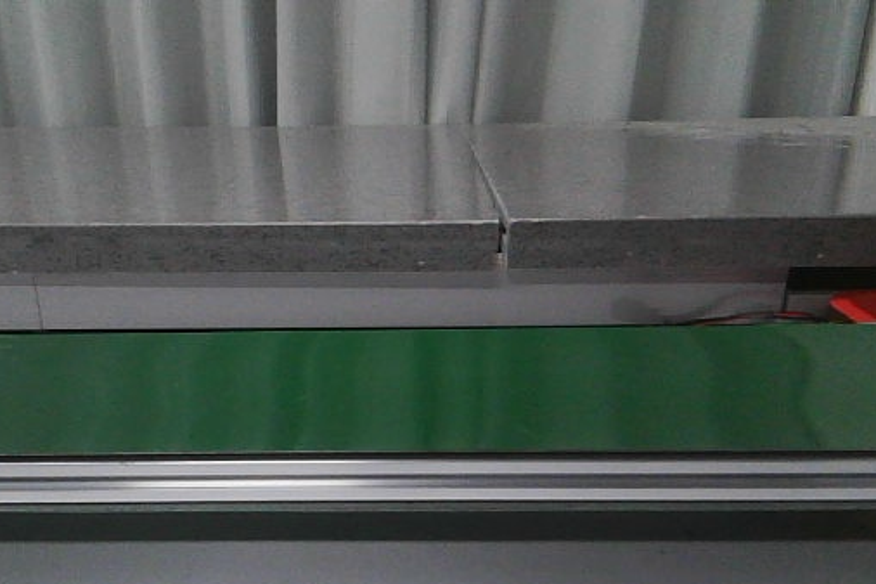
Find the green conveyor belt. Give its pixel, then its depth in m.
(681, 387), 0.414 m
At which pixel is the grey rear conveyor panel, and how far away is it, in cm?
(151, 302), 68.9 cm
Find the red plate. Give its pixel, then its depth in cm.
(863, 305), 65.5 cm
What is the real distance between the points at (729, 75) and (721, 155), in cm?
10.8
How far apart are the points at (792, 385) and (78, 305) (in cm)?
52.8
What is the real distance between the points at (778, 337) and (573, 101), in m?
0.89
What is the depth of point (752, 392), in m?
0.41
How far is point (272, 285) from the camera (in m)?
0.68
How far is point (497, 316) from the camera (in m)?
0.68
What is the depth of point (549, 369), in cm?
43.4
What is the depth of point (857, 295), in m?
0.66
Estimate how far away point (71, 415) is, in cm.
39.9
